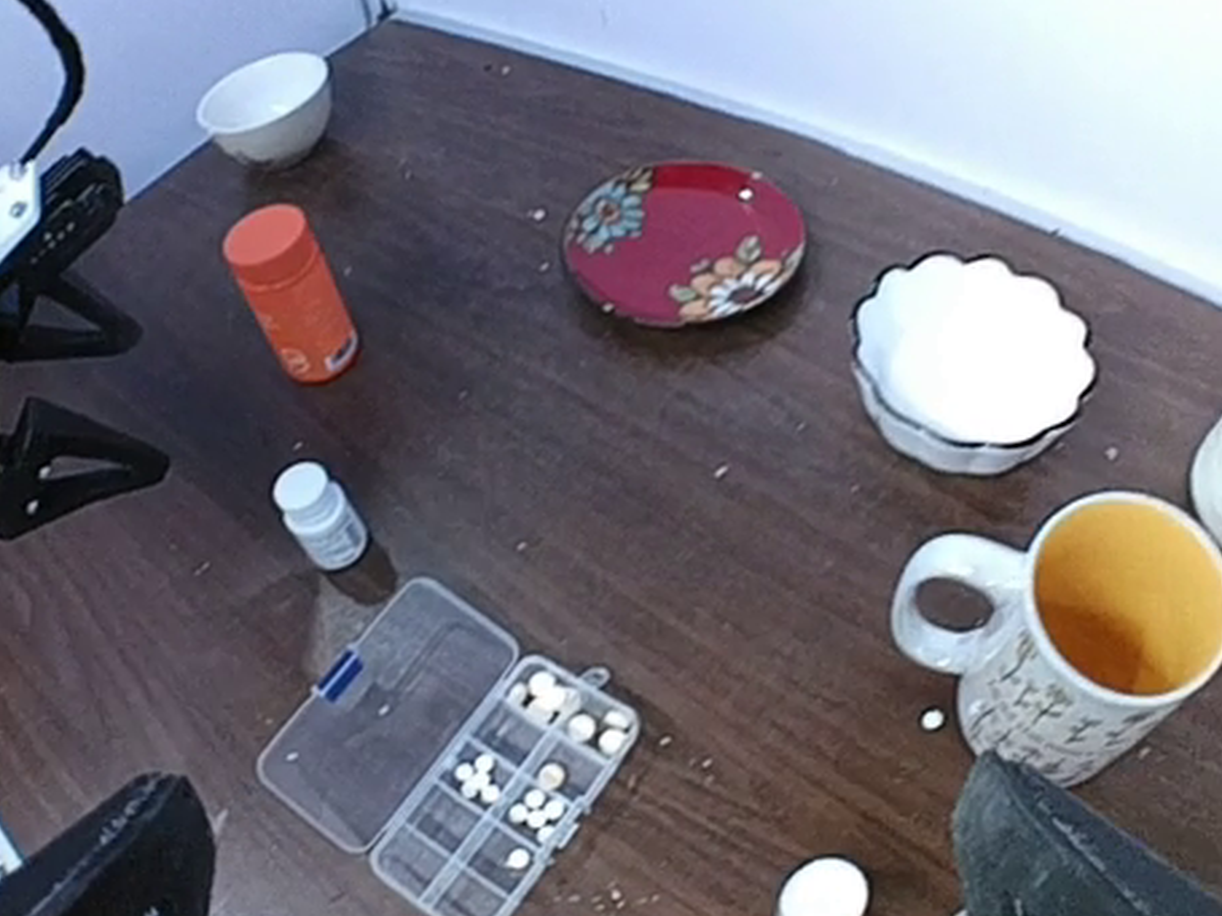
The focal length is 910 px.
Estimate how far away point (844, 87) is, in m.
0.648
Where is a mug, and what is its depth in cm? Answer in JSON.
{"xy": [1107, 629], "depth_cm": 33.4}
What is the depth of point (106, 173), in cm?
29.9
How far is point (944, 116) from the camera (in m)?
0.607
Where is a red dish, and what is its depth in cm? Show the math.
Location: (678, 245)
Edges: (565, 260), (802, 226)
Span in pixels = sqrt((802 - 565)^2 + (260 - 226)^2) = 239 px
Actual span ≈ 15.6 cm
Depth = focal length * actual span / span in pixels = 910 * 15.6 / 239 = 59.4 cm
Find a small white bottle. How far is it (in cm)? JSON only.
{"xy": [320, 517], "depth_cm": 44.4}
